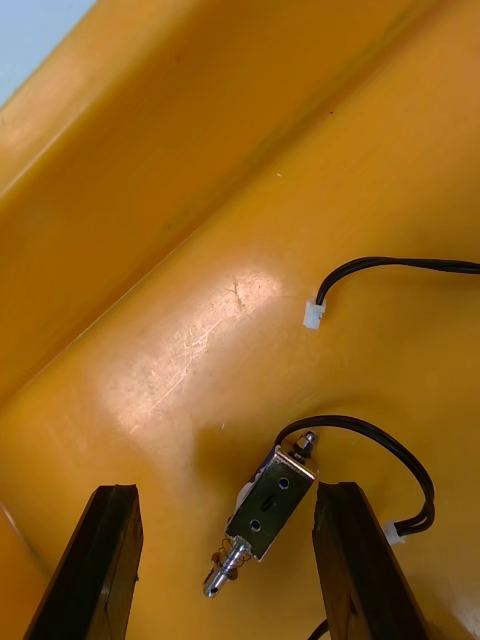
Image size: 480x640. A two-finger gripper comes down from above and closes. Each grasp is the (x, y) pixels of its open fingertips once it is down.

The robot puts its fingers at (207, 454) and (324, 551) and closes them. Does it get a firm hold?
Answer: Yes

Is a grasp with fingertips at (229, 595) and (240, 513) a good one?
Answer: No

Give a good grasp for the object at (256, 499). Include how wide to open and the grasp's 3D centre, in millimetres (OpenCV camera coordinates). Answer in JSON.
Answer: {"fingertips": [[211, 472], [308, 546]], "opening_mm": 37, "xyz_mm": [9, 63, 124]}

